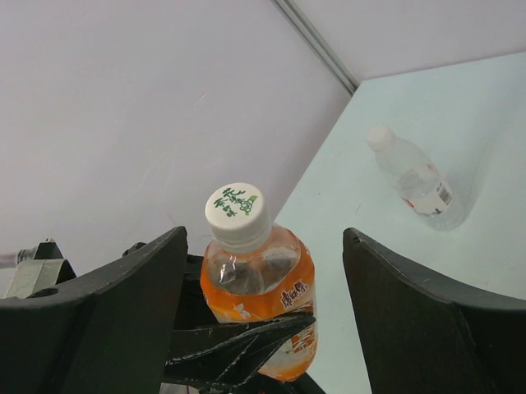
Query: Suppose the image is rotated so its right edge becomes the top edge. Would the bottle at (x=409, y=171) be below or above the white cap at (x=236, y=213)?
Result: above
Query: Which way, right or left, would I slide the gripper in a photo edit to move it away from the bottle at (x=409, y=171)?
Result: left
